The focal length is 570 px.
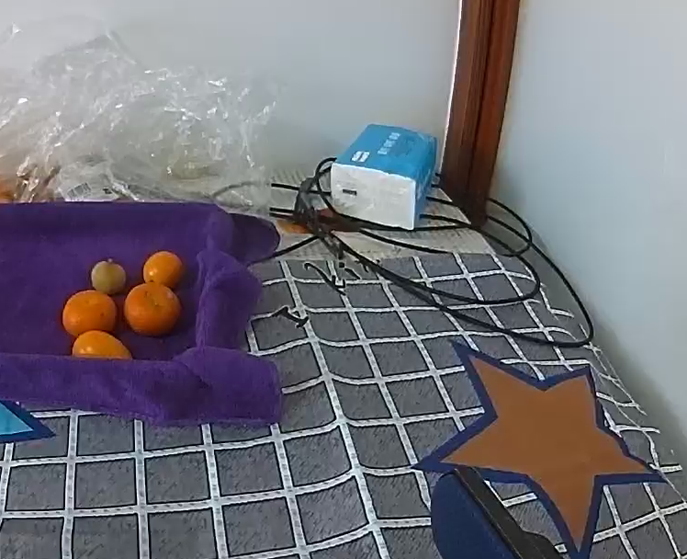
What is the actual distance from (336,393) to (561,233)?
1.207 feet

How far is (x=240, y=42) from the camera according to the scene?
0.593m

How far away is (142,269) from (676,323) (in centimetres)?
47.2

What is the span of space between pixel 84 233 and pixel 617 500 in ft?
1.607

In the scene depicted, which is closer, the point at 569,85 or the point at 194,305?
the point at 194,305

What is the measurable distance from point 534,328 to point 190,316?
0.956 feet

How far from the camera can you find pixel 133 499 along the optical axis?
0.288 meters

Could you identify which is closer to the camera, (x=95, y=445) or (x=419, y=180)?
(x=95, y=445)

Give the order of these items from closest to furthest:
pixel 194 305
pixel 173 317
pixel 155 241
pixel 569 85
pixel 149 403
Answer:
pixel 149 403 < pixel 173 317 < pixel 194 305 < pixel 155 241 < pixel 569 85

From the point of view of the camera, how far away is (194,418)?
339mm

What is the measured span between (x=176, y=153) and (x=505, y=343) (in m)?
0.377

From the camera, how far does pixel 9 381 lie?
1.040 feet

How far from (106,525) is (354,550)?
0.454ft

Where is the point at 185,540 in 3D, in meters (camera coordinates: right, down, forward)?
(-0.080, 0.141, 0.275)

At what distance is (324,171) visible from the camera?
26.40 inches

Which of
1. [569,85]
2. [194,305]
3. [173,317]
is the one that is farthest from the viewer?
[569,85]

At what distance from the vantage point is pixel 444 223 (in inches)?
23.97

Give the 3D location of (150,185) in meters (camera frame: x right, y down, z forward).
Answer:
(-0.186, -0.094, 0.526)

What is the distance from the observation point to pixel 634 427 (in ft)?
1.305

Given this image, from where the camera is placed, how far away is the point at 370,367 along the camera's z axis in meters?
0.402

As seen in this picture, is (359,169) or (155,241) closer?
(155,241)

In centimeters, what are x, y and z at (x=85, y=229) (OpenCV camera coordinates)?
(-23.3, -4.8, 47.8)

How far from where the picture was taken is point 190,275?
0.460 metres
